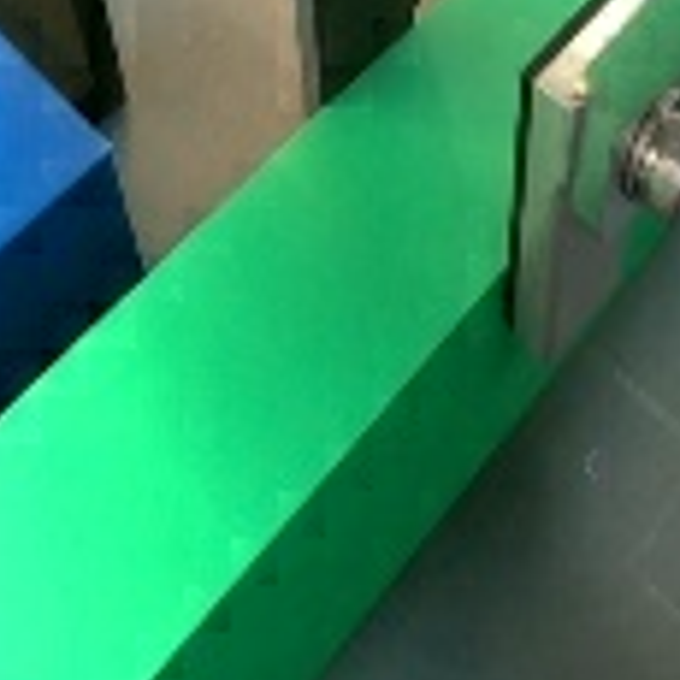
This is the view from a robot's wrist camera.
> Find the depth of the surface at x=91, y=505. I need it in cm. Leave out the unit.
13.3
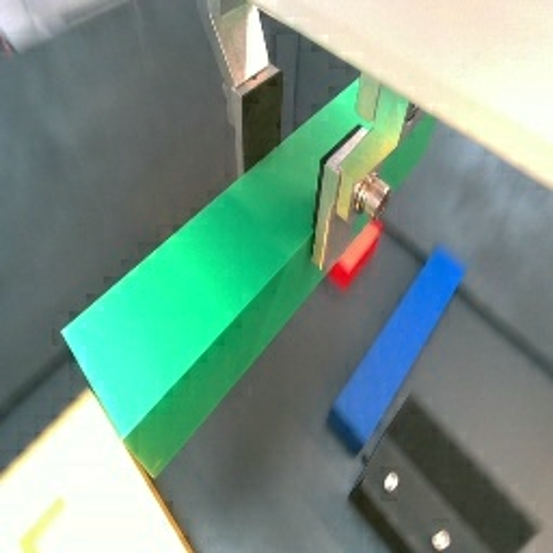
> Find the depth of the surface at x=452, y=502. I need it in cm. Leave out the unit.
29.8
